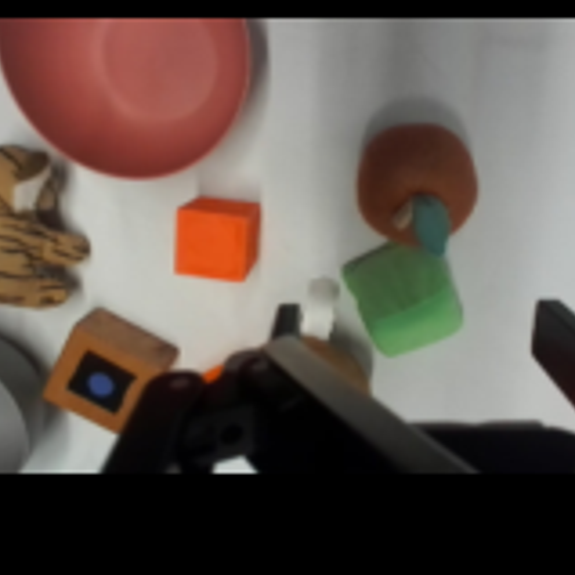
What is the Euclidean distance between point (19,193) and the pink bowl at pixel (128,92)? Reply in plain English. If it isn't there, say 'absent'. Roughly 11.4 centimetres in a straight line.
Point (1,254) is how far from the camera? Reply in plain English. That's 36.3 centimetres.
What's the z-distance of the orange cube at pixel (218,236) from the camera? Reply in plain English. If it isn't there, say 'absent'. Approximately 34.7 centimetres.
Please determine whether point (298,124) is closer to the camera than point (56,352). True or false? True
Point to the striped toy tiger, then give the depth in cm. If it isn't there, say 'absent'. (5,226), 35.9 centimetres
